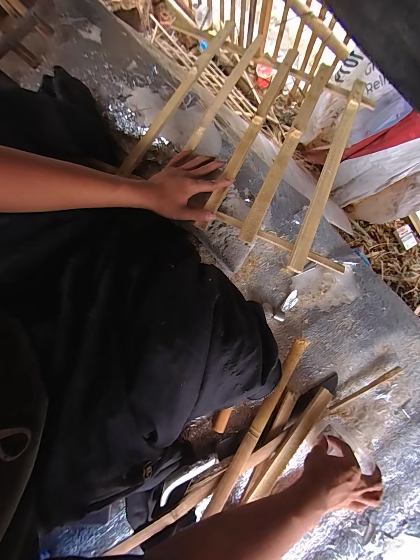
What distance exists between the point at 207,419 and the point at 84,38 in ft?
3.16

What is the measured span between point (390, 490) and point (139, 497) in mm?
469

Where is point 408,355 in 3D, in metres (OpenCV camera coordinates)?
(0.420, 0.159, 0.518)

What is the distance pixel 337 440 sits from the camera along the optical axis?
1.532ft

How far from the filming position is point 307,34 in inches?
44.69

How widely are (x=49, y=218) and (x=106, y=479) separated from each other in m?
0.37

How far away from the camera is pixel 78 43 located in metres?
0.62

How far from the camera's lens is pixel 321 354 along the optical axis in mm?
518

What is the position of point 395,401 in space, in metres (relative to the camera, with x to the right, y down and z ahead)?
(0.380, 0.249, 0.502)

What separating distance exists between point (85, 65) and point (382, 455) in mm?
1094

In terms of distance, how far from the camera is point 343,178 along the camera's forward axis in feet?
3.23

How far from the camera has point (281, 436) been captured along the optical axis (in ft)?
1.53

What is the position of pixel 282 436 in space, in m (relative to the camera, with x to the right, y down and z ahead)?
(0.137, 0.297, 0.466)

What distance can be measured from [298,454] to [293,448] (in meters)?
0.05

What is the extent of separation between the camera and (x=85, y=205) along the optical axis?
380mm

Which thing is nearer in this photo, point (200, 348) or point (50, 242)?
point (200, 348)

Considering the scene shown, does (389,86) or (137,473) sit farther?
(389,86)

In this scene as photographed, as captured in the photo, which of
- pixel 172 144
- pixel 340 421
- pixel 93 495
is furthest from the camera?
pixel 172 144

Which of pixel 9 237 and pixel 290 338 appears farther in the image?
pixel 290 338

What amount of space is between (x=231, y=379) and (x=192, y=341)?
0.244 feet

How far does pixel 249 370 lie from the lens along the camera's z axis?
31.8 centimetres

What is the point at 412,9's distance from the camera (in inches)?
20.25

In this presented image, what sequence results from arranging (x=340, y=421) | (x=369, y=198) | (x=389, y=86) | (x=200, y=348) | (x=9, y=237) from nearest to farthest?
(x=200, y=348)
(x=9, y=237)
(x=340, y=421)
(x=389, y=86)
(x=369, y=198)
